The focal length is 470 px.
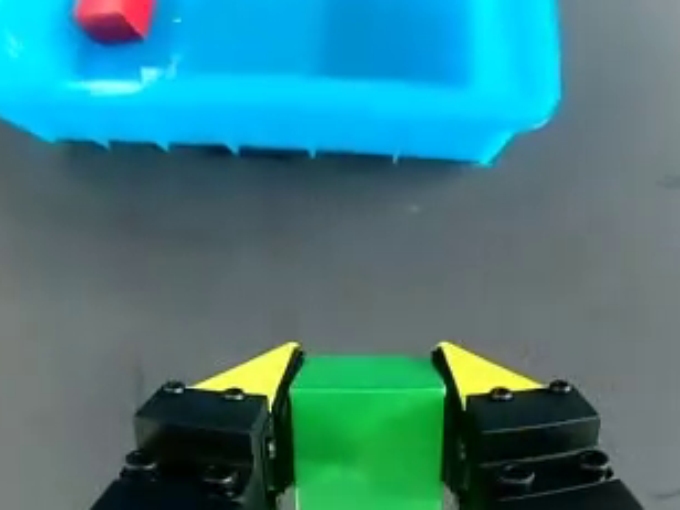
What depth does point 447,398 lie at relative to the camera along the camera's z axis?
0.321 ft

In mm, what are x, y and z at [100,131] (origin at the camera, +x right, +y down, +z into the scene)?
(-106, -50, 181)

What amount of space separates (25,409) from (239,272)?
5.88 inches

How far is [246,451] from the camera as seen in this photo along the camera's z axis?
7.5 cm

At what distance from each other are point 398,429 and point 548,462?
33 millimetres

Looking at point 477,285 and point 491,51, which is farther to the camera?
point 477,285

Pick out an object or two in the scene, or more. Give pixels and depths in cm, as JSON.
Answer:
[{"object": "blue plastic box", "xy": [464, 111], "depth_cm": 12.5}, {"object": "red cube", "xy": [115, 1], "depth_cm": 17.6}, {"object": "green cube", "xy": [367, 433], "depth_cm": 9.4}]

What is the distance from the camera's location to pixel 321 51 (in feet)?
0.650

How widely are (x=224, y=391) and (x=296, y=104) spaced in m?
0.081

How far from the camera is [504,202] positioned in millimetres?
190

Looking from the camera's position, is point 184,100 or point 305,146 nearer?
point 184,100

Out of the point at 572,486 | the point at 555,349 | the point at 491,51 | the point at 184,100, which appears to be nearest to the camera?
the point at 572,486

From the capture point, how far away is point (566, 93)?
190 mm

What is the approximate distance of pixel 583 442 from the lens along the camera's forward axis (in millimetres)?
73

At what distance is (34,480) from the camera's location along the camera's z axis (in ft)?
0.646

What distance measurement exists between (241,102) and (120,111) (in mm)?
58

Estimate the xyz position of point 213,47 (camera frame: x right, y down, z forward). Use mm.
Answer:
(-63, -97, 203)

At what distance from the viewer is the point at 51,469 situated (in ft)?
0.646
